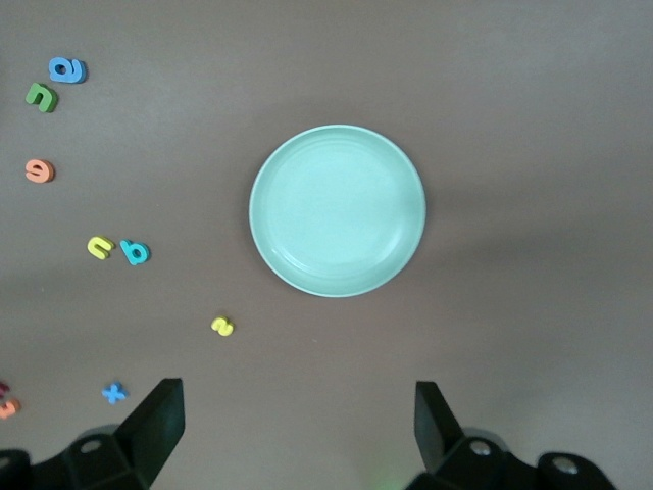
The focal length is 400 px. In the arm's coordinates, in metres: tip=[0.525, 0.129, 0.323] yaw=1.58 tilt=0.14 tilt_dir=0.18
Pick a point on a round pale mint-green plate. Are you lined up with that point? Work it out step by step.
Round pale mint-green plate: pixel (339, 203)
Spot straight below the gripper: (310, 230)
Offset right in the image ~ 0.034 m
Offset up in the image ~ 0.033 m
Image right, in the arm's axes = (cos(yaw), sin(yaw)) = (cos(1.58), sin(1.58)) = (-0.009, 1.000)
Image up, in the arm's axes = (-sin(yaw), cos(yaw)) = (-1.000, -0.009)
Move = offset right * image right + offset up * image up = 0.034 * (-0.009, 1.000) + 0.033 * (-1.000, -0.009) = (-0.033, 0.034) m
New position = tip + move = (0.525, 0.129) + (-0.033, 0.034) = (0.492, 0.163) m
Length of the move = sqrt((-0.033)**2 + 0.034**2) = 0.047 m
Lined up (within 0.02 m)? 0.047 >= 0.02, so no
